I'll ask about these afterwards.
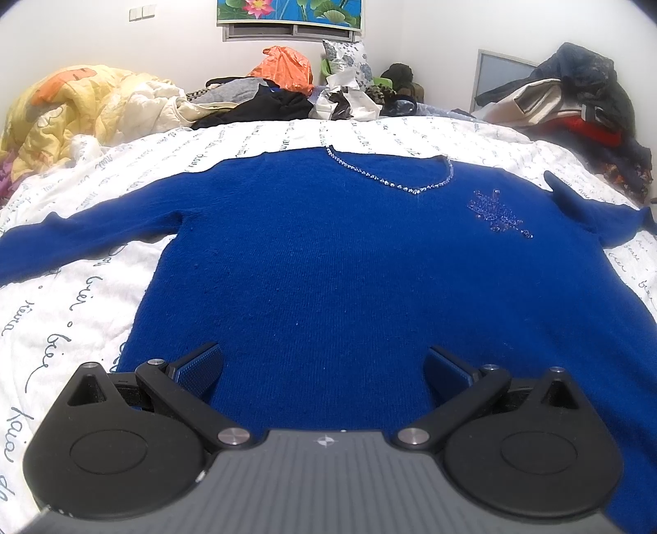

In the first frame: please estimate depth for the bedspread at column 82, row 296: roughly 0.157 m
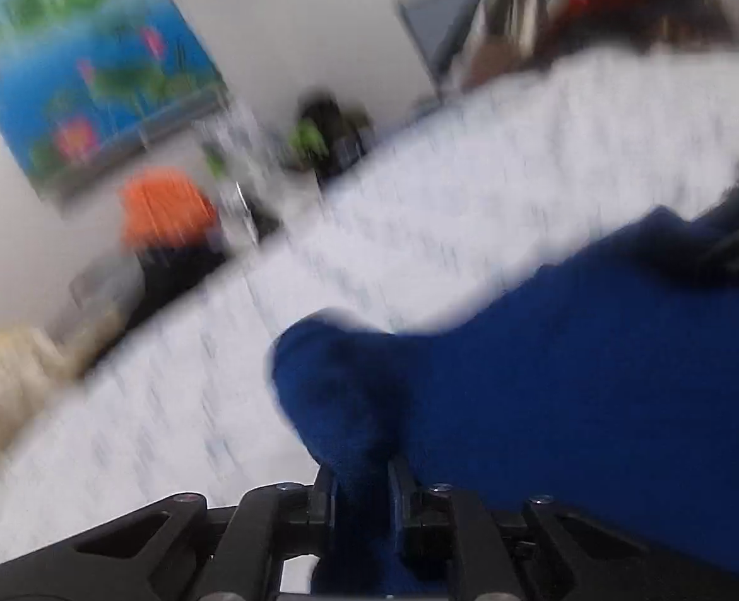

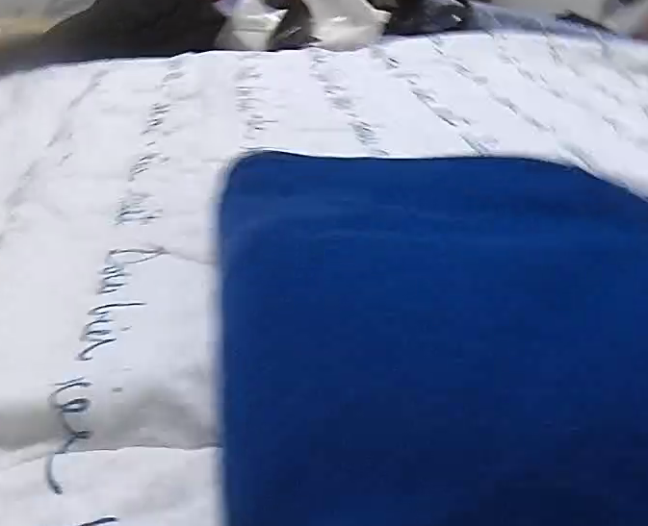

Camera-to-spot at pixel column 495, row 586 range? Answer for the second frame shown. roughly 0.060 m
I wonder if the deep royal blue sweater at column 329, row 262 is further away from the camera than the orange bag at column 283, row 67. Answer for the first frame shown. no
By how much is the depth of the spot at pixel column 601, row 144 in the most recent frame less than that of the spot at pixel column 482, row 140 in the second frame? 0.077 m
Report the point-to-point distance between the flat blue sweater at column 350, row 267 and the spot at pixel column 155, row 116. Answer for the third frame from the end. roughly 0.694 m
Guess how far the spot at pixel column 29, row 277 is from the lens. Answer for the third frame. roughly 0.280 m
